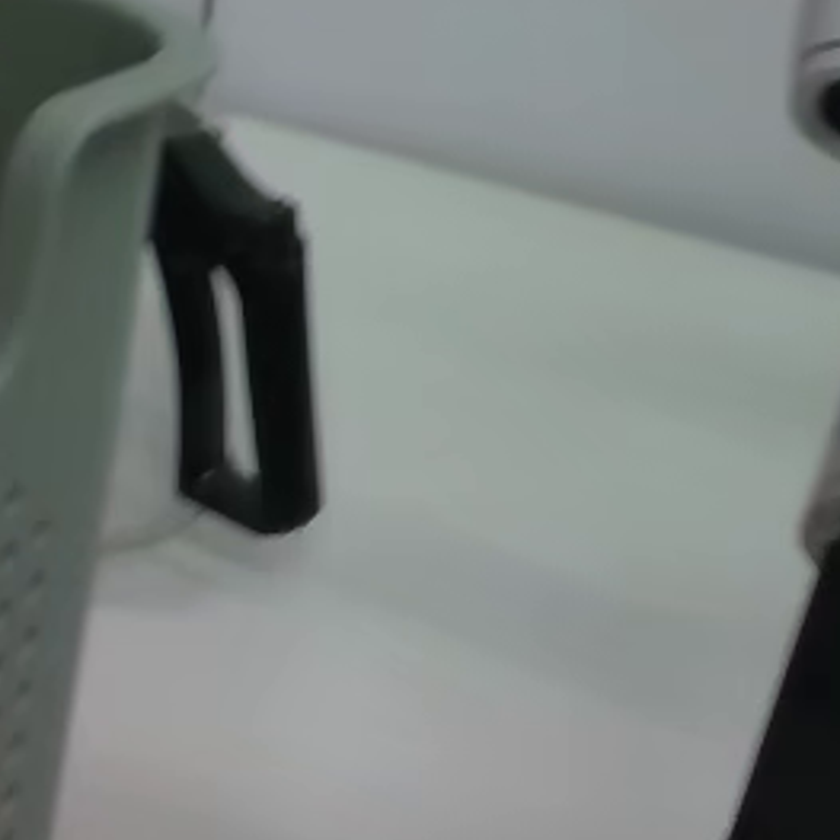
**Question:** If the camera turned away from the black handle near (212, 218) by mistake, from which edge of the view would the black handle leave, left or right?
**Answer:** Left.

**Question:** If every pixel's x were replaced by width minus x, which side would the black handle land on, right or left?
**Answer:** Right.

